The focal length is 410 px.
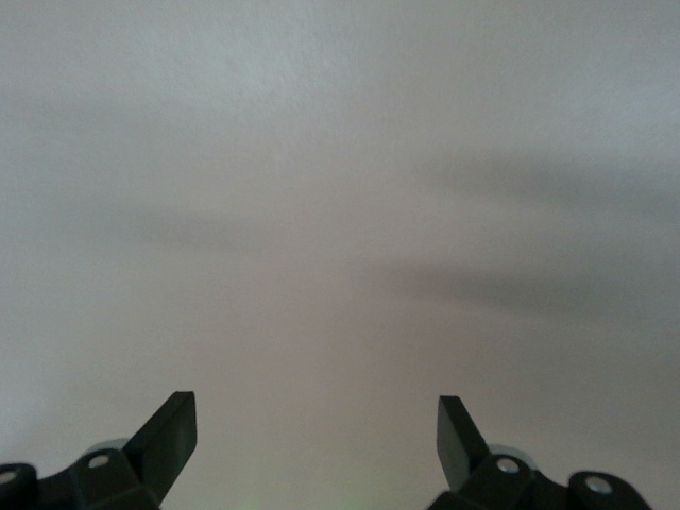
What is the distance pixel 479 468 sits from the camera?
106 millimetres

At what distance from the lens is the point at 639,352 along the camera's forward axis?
38.8 cm

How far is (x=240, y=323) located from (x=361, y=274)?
14.1 cm

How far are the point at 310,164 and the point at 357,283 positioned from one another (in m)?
0.121

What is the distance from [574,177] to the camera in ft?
1.134

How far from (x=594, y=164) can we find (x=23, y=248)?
56.6 centimetres

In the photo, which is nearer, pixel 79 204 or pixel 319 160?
pixel 319 160

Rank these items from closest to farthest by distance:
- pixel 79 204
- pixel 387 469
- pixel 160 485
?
pixel 160 485 < pixel 79 204 < pixel 387 469

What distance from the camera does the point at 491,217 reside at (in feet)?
1.198

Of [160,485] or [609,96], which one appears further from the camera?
[609,96]

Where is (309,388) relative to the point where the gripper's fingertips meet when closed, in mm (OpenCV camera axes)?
(-26, 78, 285)

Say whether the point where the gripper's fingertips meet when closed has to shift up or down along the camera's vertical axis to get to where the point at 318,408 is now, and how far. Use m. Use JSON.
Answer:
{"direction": "down", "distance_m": 0.103}

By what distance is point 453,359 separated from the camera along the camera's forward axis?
0.416 m

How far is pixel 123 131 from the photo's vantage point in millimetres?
384

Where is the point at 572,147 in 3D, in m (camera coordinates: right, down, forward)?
(0.189, -0.093, 0.338)

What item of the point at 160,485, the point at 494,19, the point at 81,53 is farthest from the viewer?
the point at 81,53

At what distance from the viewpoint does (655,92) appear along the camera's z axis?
318 mm

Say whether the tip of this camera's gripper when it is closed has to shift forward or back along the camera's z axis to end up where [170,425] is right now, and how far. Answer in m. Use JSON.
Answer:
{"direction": "back", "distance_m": 0.034}

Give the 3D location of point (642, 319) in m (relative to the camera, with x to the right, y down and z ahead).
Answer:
(0.277, 0.055, 0.377)

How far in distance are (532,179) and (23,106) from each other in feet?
1.552

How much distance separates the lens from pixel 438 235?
1.237 ft

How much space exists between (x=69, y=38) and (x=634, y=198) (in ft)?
1.672

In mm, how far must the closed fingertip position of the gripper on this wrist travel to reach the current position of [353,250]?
239

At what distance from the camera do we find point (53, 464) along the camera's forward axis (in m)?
0.544

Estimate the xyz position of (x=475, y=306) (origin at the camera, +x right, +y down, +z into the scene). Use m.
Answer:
(0.127, 0.045, 0.395)

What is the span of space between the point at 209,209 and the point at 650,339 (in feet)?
1.429

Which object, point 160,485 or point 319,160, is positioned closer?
point 160,485
